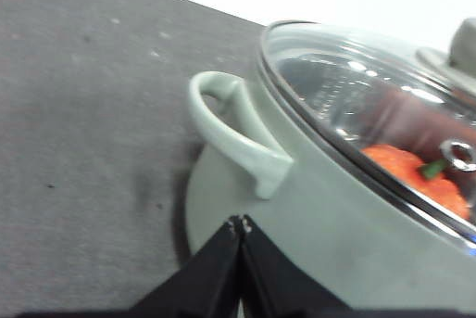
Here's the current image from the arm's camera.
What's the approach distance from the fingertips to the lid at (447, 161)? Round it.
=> 14 cm or so.
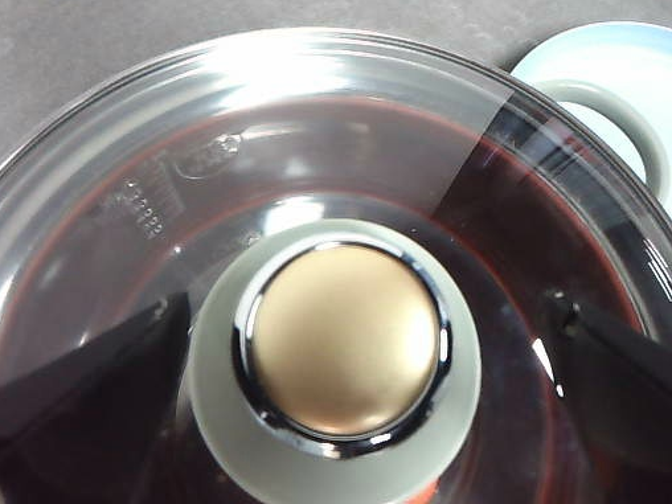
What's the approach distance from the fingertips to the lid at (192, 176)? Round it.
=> 10 cm or so.
